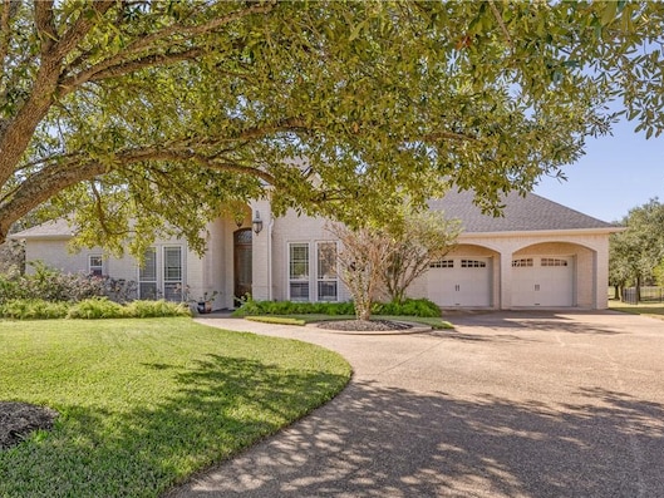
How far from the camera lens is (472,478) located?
12.1ft

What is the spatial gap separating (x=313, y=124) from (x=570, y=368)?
6010mm

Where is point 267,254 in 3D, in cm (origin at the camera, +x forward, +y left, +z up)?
(1698, 238, -18)

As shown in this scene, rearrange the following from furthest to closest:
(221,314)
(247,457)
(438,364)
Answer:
1. (221,314)
2. (438,364)
3. (247,457)

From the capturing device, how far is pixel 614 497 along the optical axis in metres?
3.46

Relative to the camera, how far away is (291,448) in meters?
4.21

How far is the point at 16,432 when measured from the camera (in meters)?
4.23

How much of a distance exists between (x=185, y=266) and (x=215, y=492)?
15.0 m

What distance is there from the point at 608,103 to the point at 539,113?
66 cm

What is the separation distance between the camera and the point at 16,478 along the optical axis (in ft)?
10.9

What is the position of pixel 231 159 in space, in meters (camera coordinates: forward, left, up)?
(6.15, 1.35, 1.20)

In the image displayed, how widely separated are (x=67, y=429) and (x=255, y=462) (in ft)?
6.47

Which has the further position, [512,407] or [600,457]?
[512,407]

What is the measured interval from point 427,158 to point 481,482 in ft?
9.87

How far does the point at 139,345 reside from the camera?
9.13 metres

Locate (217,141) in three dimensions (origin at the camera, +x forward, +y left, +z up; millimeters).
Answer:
(5140, 1288, 1213)

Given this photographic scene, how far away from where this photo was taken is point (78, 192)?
796 centimetres

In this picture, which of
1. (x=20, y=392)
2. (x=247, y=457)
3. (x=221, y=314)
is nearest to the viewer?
(x=247, y=457)

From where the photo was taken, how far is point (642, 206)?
31.9 meters

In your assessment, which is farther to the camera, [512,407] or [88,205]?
[88,205]

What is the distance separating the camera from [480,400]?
5816 mm

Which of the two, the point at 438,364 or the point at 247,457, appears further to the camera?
the point at 438,364

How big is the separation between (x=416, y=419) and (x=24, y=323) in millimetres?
12018
